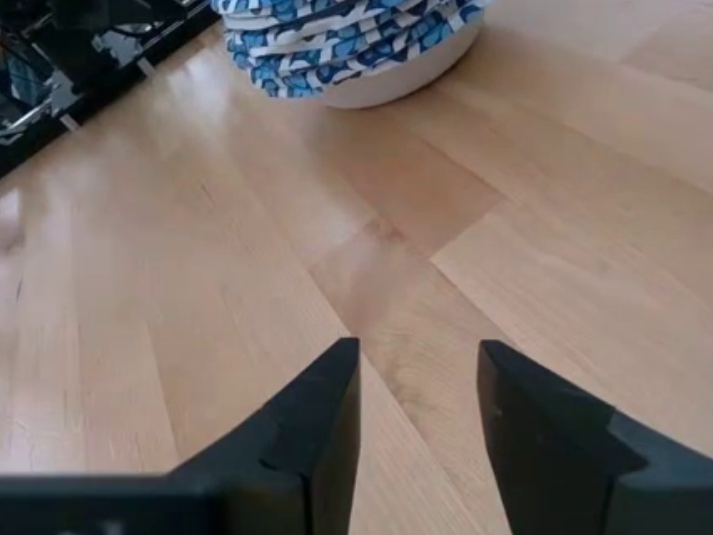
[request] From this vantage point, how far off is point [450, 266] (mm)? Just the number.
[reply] 232
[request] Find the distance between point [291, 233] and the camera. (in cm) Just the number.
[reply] 30.2
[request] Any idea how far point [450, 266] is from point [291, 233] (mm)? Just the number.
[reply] 105
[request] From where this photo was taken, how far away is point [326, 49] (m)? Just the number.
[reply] 0.284
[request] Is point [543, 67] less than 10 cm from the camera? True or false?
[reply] False.
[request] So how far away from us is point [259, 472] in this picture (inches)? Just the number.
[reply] 2.3
